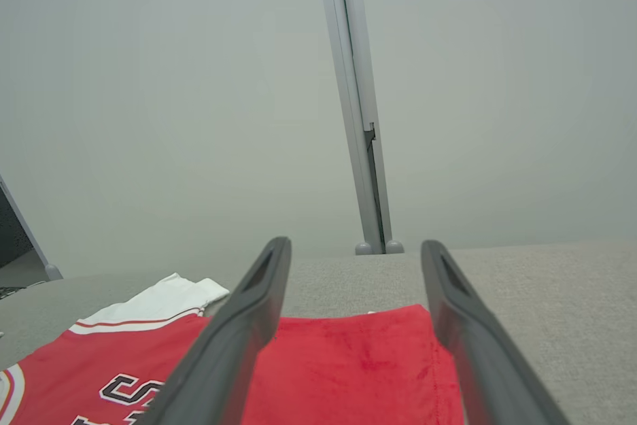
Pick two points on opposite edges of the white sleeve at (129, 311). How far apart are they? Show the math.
True span: about 16.6 cm
Endpoints: (71, 330), (218, 284)
Span in the image = sqrt((218 - 71)^2 + (330 - 284)^2) = 154 px
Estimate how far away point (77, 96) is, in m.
0.74
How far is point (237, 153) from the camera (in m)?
0.73
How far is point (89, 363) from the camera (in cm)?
30.1
